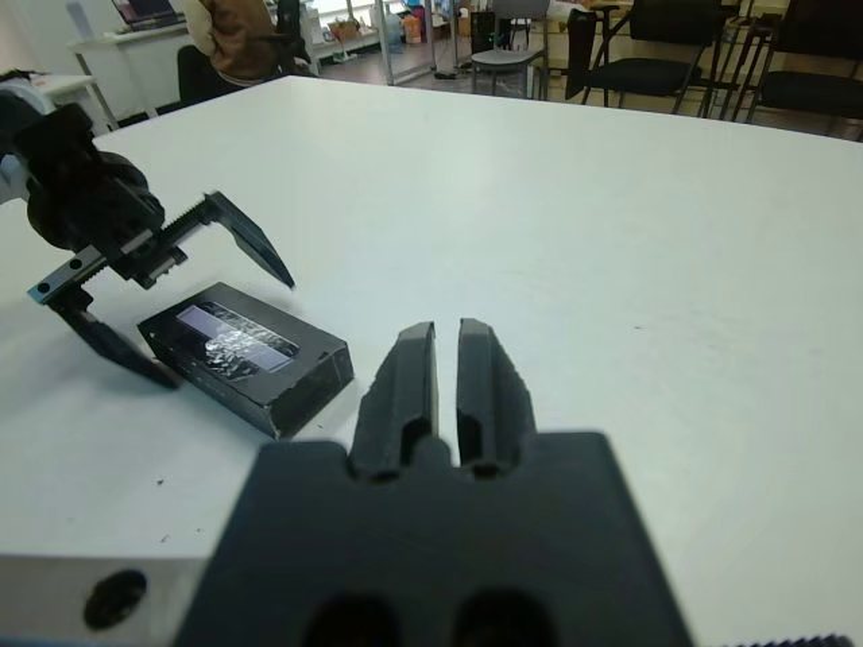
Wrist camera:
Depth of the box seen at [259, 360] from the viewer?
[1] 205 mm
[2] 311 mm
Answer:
[1]
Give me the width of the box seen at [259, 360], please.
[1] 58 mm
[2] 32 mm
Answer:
[1]
